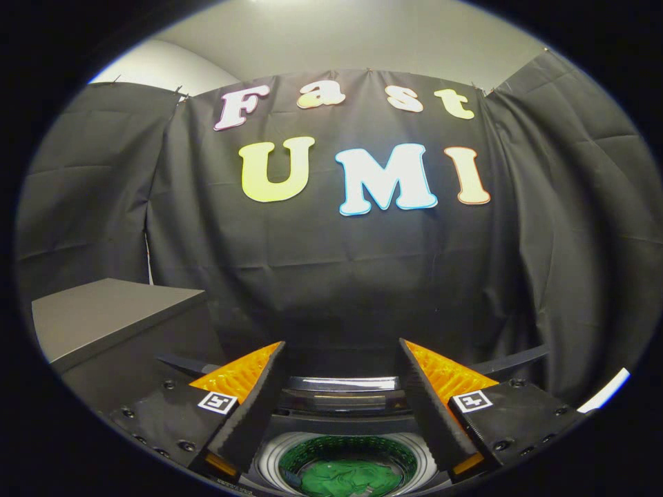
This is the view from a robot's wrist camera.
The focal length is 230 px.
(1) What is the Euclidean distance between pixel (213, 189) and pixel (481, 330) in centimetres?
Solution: 132.7
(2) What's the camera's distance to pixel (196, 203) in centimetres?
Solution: 83.4
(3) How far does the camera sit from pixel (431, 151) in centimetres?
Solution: 75.1
